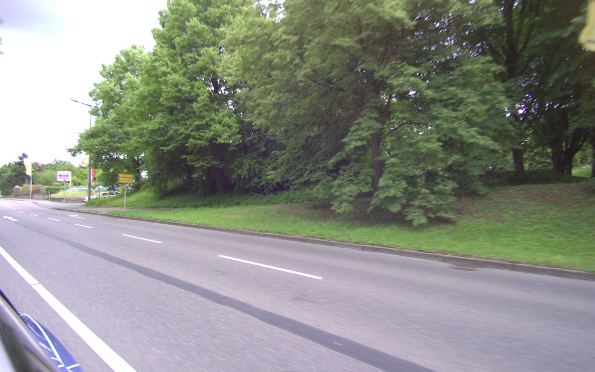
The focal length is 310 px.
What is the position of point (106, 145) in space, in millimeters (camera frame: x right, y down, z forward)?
(-17924, -3684, 29767)

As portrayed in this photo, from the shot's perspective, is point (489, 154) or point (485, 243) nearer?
point (485, 243)

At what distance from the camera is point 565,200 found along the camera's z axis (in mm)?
10045

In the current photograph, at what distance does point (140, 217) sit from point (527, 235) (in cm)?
1798

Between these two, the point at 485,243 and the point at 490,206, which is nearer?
the point at 485,243

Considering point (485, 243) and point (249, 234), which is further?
point (249, 234)

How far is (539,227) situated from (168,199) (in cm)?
2663

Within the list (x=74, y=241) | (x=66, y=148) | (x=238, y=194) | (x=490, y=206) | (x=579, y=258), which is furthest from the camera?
(x=66, y=148)

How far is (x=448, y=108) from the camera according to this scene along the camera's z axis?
9.51m

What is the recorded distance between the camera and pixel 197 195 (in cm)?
2689

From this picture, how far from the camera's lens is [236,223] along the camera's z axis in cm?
1304

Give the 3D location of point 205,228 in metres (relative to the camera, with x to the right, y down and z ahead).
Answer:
(-3.76, 1.81, 13.30)

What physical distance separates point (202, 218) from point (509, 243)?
1285cm

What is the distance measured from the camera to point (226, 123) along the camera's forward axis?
66.1 ft

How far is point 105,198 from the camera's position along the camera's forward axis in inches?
1399

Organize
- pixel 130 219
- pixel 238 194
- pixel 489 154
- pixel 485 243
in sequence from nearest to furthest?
1. pixel 485 243
2. pixel 489 154
3. pixel 130 219
4. pixel 238 194

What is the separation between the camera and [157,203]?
91.3 feet

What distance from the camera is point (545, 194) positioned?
10492 millimetres

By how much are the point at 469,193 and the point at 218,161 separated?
15419mm

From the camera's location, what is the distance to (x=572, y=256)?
639 centimetres

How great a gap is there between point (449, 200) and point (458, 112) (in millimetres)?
3733

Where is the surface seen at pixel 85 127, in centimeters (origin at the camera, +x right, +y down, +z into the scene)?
(-2169, -580, 3243)

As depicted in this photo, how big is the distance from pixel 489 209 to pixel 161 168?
26.1 metres
